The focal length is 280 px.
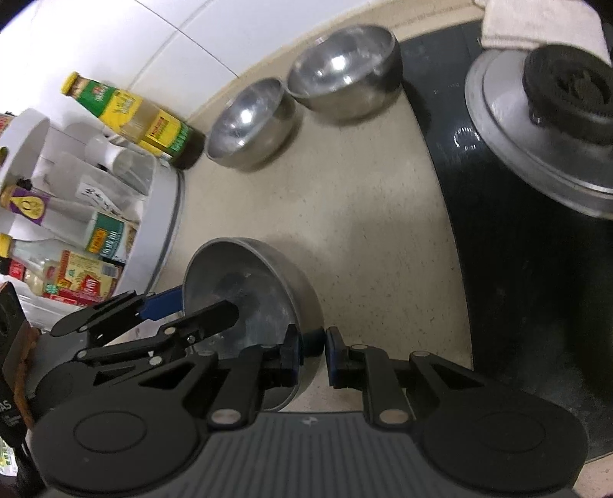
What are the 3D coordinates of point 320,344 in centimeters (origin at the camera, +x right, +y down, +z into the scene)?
(0.5, 3.6, 13.0)

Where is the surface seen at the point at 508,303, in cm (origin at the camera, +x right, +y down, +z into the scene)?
(11.5, 2.2, 13.3)

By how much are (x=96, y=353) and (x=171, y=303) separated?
0.237 ft

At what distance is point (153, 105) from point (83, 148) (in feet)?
0.824

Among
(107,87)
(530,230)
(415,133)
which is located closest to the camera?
(530,230)

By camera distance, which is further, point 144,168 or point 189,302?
point 144,168

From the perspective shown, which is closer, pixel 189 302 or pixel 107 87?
pixel 189 302

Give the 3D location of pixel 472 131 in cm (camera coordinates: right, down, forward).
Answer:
(12.2, -10.0, 17.0)

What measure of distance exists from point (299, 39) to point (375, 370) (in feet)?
1.326

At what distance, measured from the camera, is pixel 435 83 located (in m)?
0.200

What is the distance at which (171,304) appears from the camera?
19.4 centimetres

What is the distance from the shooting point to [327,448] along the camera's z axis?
0.047 metres

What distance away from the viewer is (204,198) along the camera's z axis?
0.367 m

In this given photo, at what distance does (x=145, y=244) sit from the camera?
0.345 metres

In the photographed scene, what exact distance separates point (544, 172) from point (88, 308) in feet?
1.183

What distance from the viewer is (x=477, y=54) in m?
0.178

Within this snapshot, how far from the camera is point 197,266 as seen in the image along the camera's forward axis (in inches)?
6.78

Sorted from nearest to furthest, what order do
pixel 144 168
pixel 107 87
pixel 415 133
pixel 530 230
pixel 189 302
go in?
pixel 530 230, pixel 189 302, pixel 415 133, pixel 107 87, pixel 144 168

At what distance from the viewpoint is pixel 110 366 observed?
0.121 meters

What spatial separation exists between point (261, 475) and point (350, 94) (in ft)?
0.765

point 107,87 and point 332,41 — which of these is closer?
point 332,41

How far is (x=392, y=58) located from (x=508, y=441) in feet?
0.792

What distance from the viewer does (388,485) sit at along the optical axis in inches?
1.43
